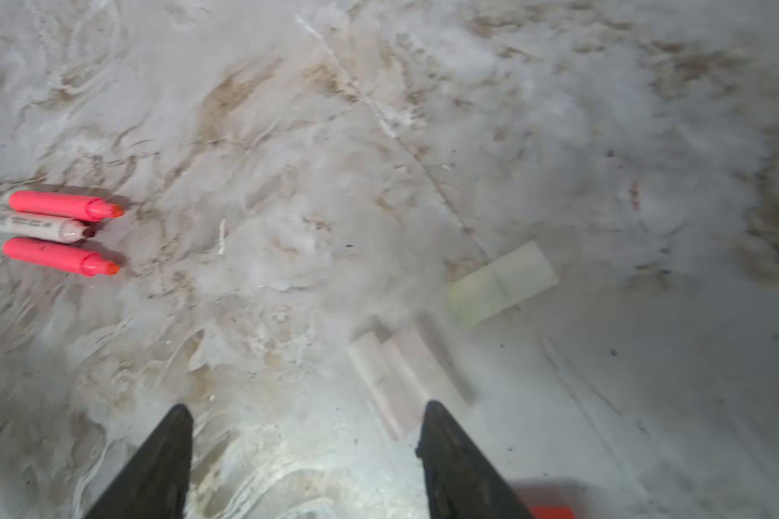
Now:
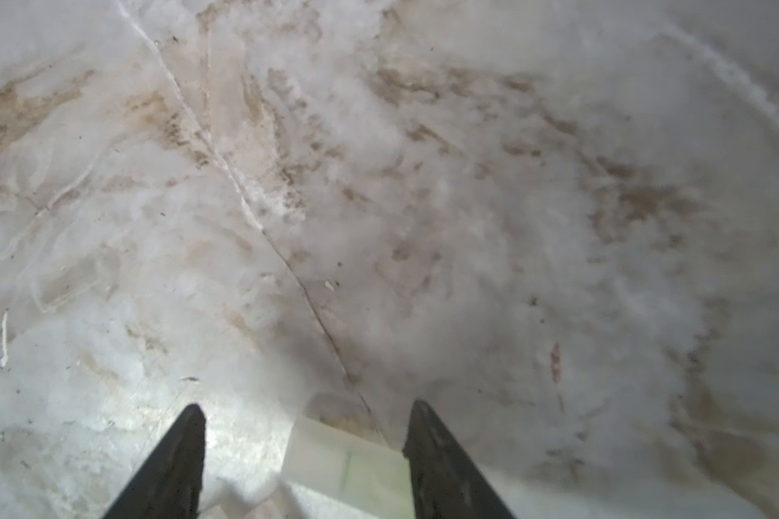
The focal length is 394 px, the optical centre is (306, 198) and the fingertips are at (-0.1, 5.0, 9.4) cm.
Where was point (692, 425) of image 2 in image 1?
[768, 230]
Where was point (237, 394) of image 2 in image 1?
[381, 253]
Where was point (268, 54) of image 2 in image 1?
[395, 25]
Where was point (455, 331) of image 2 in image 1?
[547, 185]
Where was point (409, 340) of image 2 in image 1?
[510, 196]
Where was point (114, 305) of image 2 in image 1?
[294, 203]
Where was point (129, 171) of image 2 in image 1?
[304, 115]
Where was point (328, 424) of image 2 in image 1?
[450, 265]
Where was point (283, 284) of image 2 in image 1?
[412, 171]
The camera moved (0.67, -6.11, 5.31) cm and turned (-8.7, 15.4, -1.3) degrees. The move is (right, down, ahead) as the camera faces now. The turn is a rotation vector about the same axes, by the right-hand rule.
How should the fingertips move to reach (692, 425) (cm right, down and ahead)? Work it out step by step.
In image 1: (768, 230)
Lens distortion: small
Without the rotation = (768, 230) rotated by (8.7, -15.4, 1.3) degrees = (573, 176)
Parallax in y = 176 - 425 = -249 px
Pixels from centre = 176 - 198 = -22 px
Depth = (focal length * move down - pixels from centre * move ahead) / parallax = (394 * (-6.11) - (-22) * 5.31) / (-249) = (-2407.34 - (-116.82)) / (-249) = -2290.52 / (-249) = 9.2 cm
Right of the camera ~ 9.0 cm
Down from the camera ~ 5.0 cm
From the fingertips = (right, down, depth) - fingertips = (9.0, 5.0, 9.2) - (-0.1, 5.0, 9.4) = (9.1, 0.0, -0.2) cm
Would the fingertips close on that exact spot? no
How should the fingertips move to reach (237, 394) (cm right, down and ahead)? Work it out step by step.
In image 1: (381, 253)
Lens distortion: small
Without the rotation = (381, 253) rotated by (8.7, -15.4, 1.3) degrees = (273, 193)
Parallax in y = 193 - 394 = -201 px
Pixels from centre = 193 - 198 = -5 px
Depth = (focal length * move down - pixels from centre * move ahead) / parallax = (394 * (-6.11) - (-5) * 5.31) / (-201) = (-2407.34 - (-26.55)) / (-201) = -2380.79 / (-201) = 11.8 cm
Right of the camera ~ -2.1 cm
Down from the camera ~ 5.5 cm
From the fingertips = (right, down, depth) - fingertips = (-2.1, 5.5, 11.8) - (-0.1, 5.0, 9.4) = (-2.0, 0.5, 2.4) cm
Would the fingertips close on that exact spot? no
